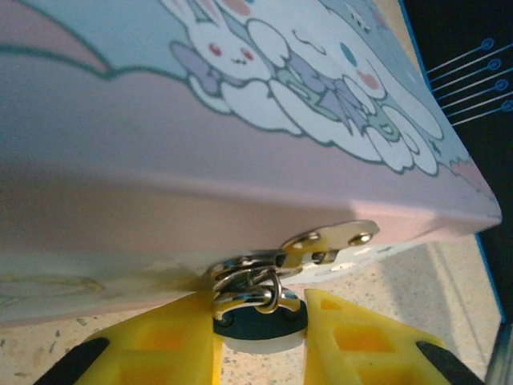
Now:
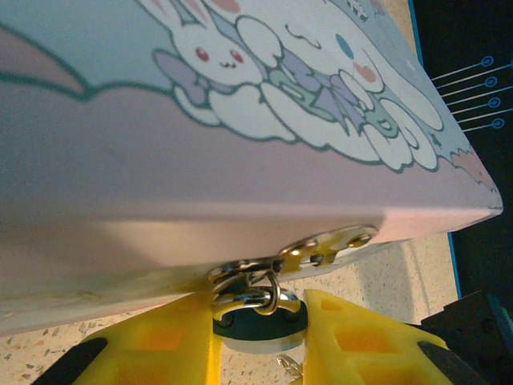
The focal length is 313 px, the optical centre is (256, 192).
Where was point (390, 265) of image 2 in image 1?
[419, 271]
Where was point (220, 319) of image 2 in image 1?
moved
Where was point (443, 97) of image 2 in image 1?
[446, 86]
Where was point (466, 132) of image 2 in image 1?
[475, 119]
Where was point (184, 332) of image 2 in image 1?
on the gripper
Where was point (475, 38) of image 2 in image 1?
[471, 22]
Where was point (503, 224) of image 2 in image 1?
out of view
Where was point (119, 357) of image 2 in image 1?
on the gripper
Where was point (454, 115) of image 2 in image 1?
[461, 103]
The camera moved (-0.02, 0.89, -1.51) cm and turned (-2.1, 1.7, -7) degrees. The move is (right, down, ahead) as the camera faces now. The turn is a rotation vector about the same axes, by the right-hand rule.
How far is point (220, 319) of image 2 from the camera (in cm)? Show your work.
In image 1: it moved, so can't triangulate
Estimated depth ≈ 7.8 cm
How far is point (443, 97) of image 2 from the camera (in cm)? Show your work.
In image 1: (446, 86)
Lens distortion: small
Corrected for the turn = (446, 86) rotated by (2.1, -1.7, 7) degrees = (448, 99)
Parallax in x = 448 − 443 = 5 px, too small to triangulate
Estimated depth ≈ 59.0 cm
